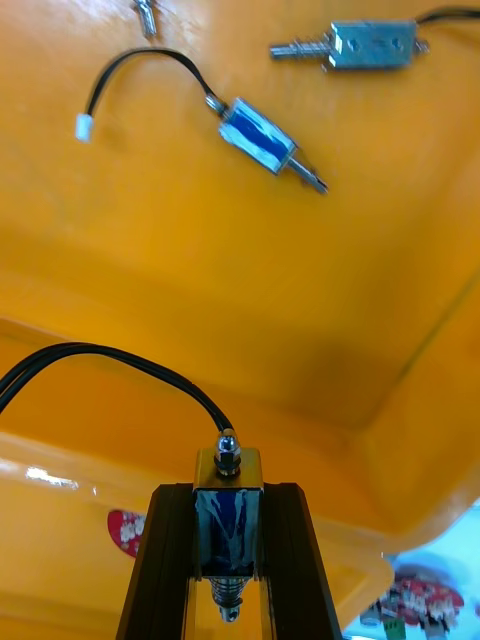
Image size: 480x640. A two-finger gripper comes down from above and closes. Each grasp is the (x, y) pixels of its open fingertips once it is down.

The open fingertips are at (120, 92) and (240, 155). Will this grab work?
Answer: No

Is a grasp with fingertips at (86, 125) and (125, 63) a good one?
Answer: No

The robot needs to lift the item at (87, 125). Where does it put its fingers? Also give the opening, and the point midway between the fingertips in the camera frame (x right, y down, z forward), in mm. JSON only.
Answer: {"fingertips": [[70, 77], [138, 112]], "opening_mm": 28, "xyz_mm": [-50, -86, 155]}

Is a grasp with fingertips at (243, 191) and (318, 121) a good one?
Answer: Yes

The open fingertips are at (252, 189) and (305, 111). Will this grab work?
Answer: Yes

